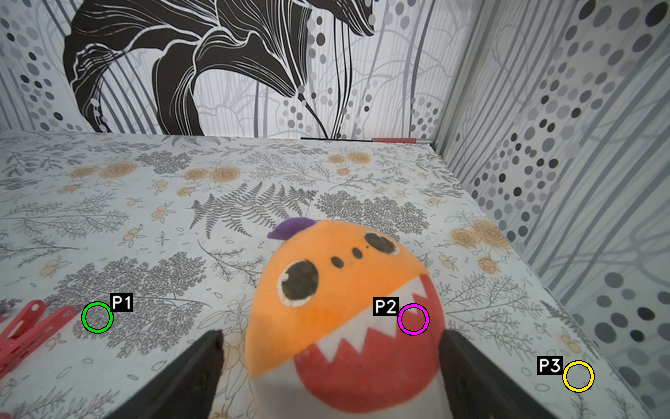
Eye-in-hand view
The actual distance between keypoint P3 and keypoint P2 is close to 18 centimetres.
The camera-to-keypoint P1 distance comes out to 19 centimetres.
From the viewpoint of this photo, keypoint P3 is 18 centimetres away.
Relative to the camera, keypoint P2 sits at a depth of 11 centimetres.
